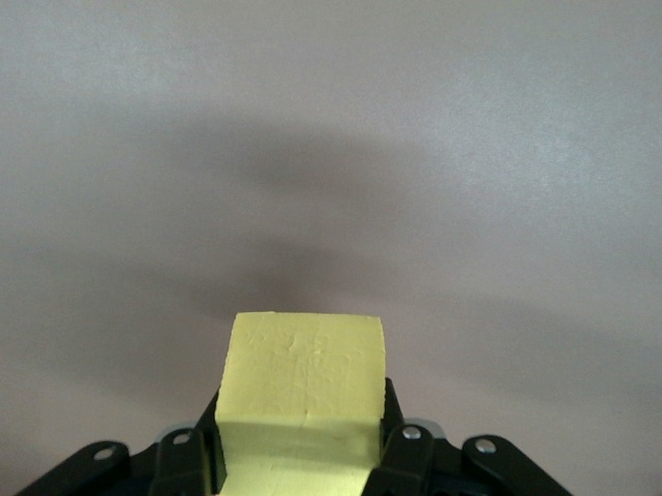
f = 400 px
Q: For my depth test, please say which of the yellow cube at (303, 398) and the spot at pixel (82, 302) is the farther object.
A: The spot at pixel (82, 302)
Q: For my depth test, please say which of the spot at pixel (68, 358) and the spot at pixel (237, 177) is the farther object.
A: The spot at pixel (68, 358)
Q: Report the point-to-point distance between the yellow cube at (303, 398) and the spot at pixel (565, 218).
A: Roughly 24.1 cm
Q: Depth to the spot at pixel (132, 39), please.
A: Roughly 29.8 cm
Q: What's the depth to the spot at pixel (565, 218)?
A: Roughly 27.9 cm
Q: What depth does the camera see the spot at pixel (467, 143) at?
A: Roughly 27.8 cm
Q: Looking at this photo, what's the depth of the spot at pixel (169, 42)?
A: Roughly 29.4 cm
